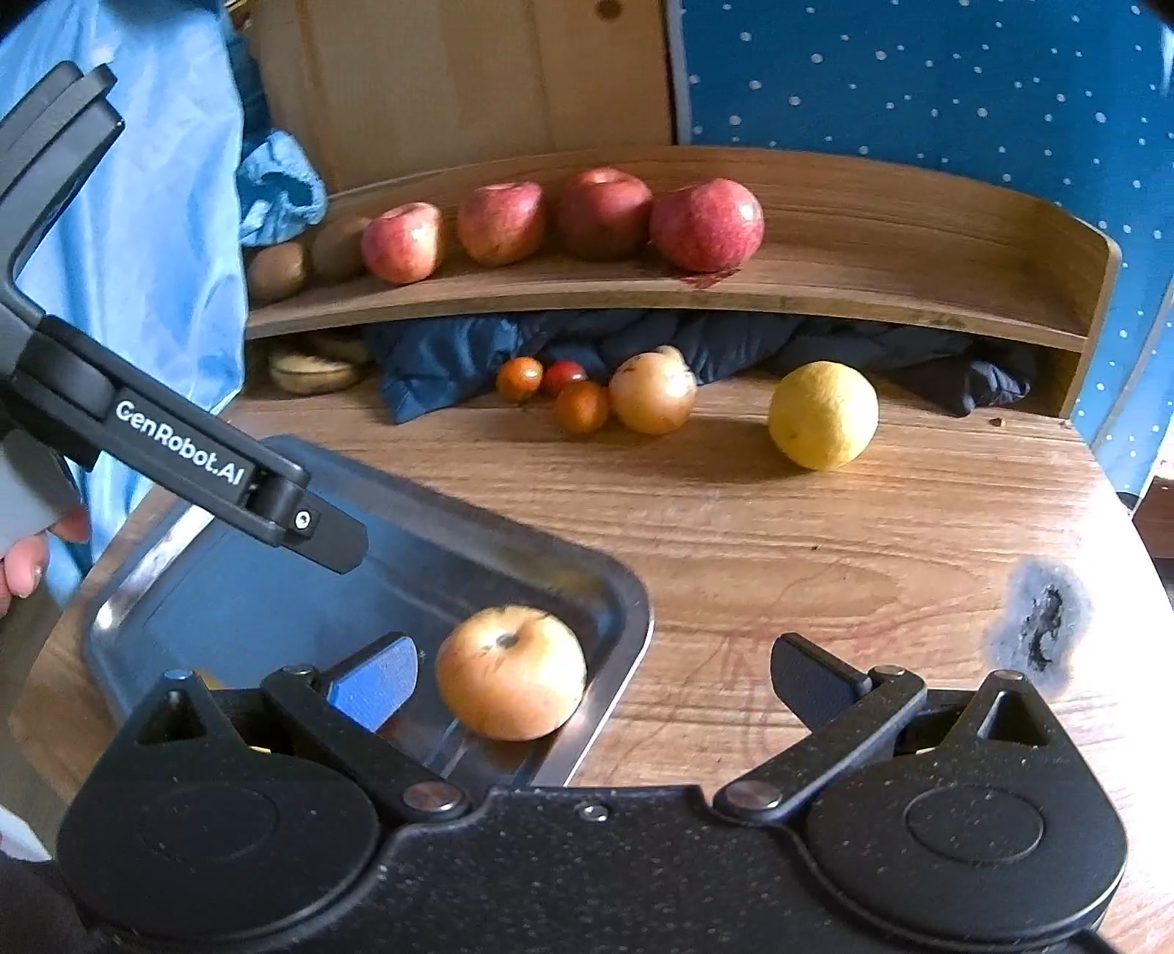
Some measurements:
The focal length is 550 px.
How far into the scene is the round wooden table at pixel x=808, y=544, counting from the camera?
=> 24.2 cm or so.
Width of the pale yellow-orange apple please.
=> About 5.0 cm across.
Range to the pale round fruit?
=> 28.4 cm.
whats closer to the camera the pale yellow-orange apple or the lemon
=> Should be the pale yellow-orange apple.
